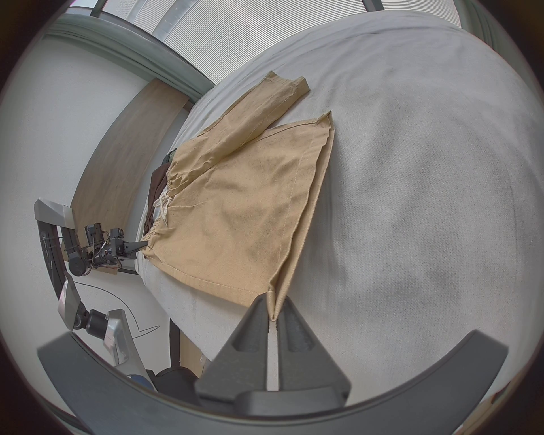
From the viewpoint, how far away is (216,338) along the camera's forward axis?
0.580 feet

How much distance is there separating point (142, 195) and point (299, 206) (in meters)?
1.08

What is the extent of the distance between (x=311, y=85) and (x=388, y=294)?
34.3 cm

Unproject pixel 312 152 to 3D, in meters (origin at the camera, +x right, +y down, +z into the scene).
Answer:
(0.047, -0.075, 0.158)

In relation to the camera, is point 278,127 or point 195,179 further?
point 195,179

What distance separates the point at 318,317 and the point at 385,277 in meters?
0.07

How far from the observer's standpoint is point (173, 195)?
35.1 cm

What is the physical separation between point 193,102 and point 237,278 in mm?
1594

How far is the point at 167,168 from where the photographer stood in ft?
1.61

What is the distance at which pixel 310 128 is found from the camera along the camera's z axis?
0.18m

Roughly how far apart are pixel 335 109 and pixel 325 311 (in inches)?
9.99

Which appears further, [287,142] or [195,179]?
[195,179]

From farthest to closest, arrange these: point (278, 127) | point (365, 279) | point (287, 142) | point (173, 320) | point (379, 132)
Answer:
point (173, 320), point (278, 127), point (287, 142), point (379, 132), point (365, 279)

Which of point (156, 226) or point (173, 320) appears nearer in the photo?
point (173, 320)

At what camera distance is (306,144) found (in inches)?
6.75

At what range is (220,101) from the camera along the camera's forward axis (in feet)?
1.71

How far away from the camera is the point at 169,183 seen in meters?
0.38

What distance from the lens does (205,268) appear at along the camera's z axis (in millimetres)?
196

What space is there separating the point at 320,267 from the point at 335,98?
0.795 feet

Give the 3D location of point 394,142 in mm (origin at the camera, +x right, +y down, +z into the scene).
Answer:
(131, -80, 117)

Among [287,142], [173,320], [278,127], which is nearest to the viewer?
[287,142]

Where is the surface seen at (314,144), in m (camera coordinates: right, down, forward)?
(0.052, -0.088, 0.162)

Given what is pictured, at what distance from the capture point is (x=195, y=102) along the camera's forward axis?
105.7cm
